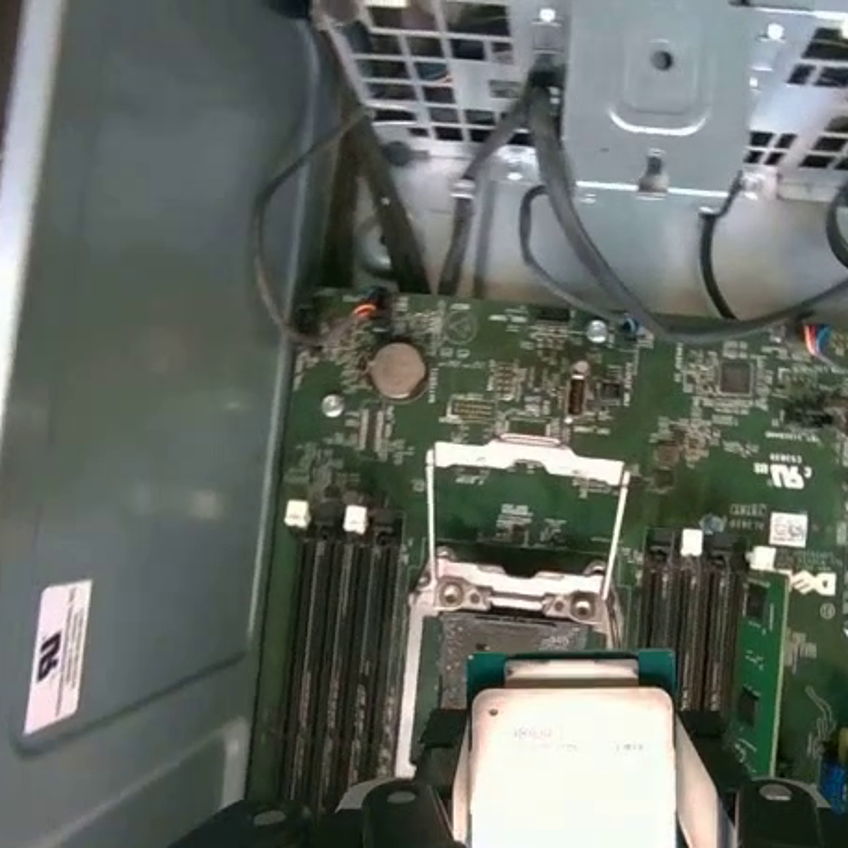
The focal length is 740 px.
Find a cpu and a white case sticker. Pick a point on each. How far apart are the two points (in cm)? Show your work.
Cpu: at (565, 771), depth ≈ 15.3 cm
White case sticker: at (56, 654), depth ≈ 15.6 cm
Gap across the image ≈ 11.1 cm
Depth gap = 15.6 - 15.3 = 0.3 cm
Distance = sqrt(gap across the image^2 + depth gap^2) = sqrt(11.1^2 + 0.3^2) = 11.1 cm
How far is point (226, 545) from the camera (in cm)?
23.5
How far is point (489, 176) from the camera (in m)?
0.29
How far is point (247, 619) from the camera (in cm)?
25.4
